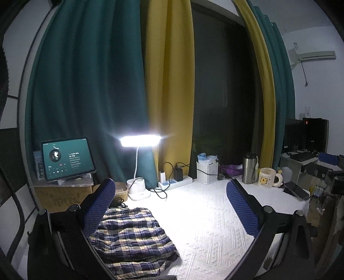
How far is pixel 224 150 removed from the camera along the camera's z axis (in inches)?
35.10

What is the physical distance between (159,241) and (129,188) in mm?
333

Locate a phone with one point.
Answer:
(296,190)

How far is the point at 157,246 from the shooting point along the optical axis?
0.908 feet

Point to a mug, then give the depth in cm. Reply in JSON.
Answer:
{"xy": [267, 177], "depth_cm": 51.6}

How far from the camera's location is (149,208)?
0.50m

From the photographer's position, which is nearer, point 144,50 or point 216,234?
point 216,234

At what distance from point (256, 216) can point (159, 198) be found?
22.60 inches

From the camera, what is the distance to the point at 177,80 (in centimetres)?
60.1

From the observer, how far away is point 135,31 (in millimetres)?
424

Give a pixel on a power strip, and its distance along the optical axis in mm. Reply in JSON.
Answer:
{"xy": [175, 182], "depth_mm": 693}

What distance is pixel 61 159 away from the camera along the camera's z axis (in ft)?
1.33

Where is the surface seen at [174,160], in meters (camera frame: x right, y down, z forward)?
(0.024, 0.099, 0.719)

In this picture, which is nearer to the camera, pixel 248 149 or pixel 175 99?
pixel 175 99

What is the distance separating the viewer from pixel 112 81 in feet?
1.70

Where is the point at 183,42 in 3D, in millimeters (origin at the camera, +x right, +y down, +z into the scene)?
(65, -518, 539)

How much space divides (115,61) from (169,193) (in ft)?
2.24

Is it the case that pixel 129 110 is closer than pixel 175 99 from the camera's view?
Yes

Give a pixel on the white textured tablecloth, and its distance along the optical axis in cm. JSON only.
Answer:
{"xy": [204, 226], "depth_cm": 37.9}

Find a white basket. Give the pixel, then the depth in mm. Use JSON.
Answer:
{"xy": [207, 171], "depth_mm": 676}

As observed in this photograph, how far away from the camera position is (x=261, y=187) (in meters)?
0.55

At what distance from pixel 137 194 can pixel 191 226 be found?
1.012 ft

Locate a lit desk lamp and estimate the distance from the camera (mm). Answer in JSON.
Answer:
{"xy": [141, 142], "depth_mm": 484}
